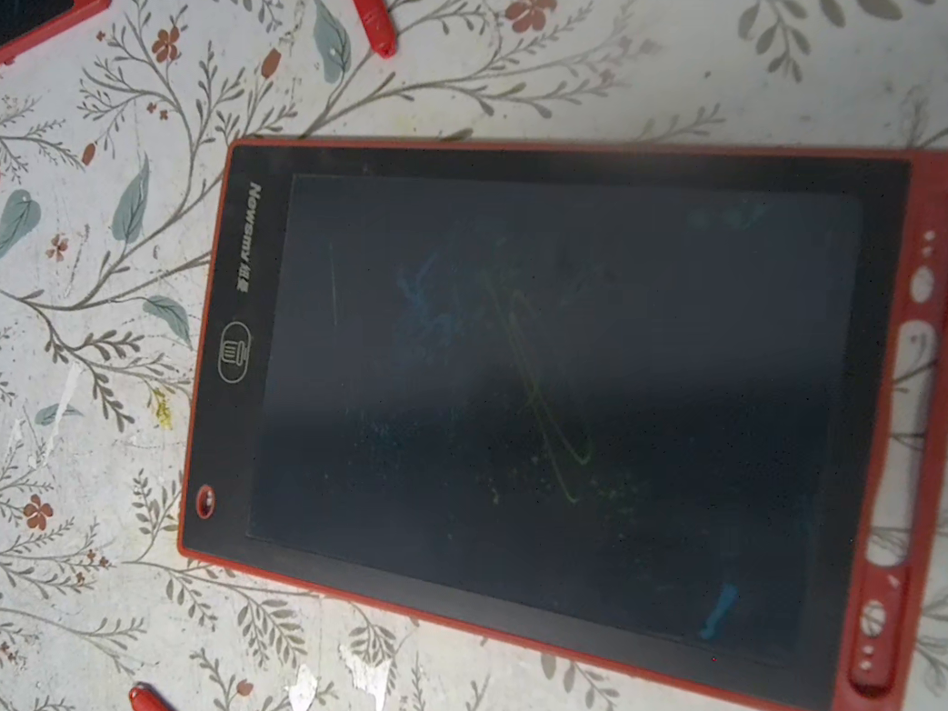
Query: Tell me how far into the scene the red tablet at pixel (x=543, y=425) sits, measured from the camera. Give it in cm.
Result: about 18.8 centimeters
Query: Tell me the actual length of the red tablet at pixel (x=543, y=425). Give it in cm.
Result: about 22.4 centimeters
